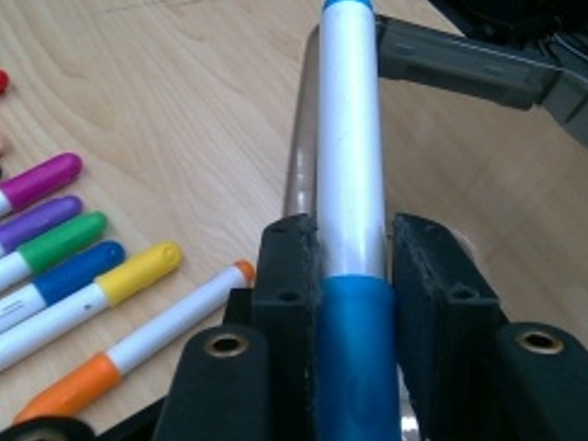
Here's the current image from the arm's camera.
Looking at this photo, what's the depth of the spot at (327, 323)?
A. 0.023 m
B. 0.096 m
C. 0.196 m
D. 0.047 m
B
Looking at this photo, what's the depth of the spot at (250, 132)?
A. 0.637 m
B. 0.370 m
B
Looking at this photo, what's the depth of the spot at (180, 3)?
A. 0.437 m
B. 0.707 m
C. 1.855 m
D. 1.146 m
A
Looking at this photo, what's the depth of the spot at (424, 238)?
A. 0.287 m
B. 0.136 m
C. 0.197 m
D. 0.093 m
D
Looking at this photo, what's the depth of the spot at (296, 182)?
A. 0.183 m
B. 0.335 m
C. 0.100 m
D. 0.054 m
A
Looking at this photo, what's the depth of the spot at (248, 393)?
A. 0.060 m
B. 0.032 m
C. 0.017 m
A
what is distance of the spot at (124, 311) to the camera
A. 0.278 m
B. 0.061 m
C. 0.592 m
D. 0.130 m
A
